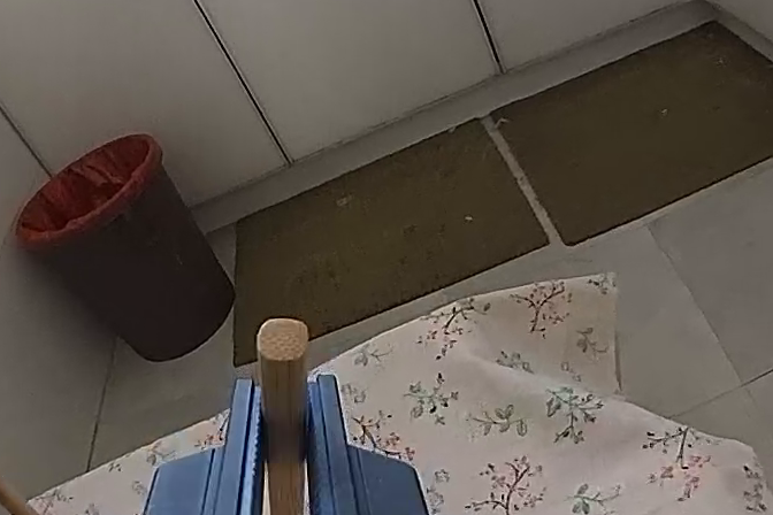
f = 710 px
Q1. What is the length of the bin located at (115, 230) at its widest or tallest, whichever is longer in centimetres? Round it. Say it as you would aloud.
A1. thirty-seven centimetres

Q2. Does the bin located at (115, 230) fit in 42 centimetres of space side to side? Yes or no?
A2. yes

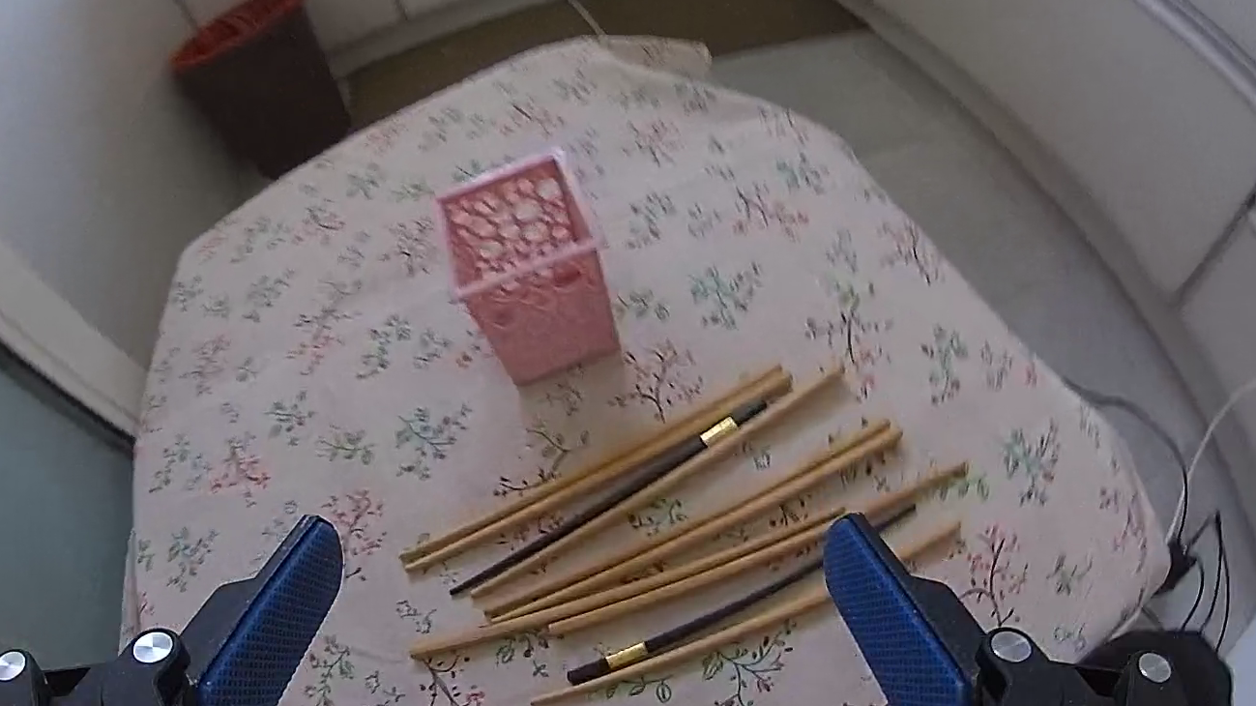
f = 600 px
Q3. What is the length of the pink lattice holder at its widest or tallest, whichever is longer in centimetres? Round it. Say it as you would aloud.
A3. twelve centimetres

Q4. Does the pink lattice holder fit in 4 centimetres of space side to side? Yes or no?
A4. no

